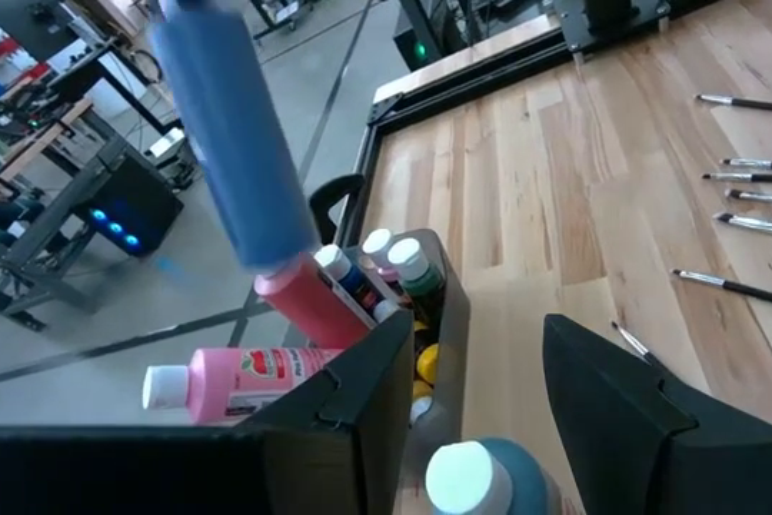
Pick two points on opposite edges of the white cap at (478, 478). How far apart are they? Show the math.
Real size: about 3.1 cm
Opposite edges: (425, 478), (509, 478)
Size in pixels = 509 - 425 = 84 px
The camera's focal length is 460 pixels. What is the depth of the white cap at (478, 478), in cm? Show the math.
Depth = focal length * real size / size in pixels = 460 * 3.1 / 84 = 17.0 cm
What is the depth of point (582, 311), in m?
0.378
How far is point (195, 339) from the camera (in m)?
2.174
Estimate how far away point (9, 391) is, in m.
2.678
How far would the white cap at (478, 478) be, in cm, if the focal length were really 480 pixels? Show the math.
Depth = focal length * real size / size in pixels = 480 * 3.1 / 84 = 17.7 cm
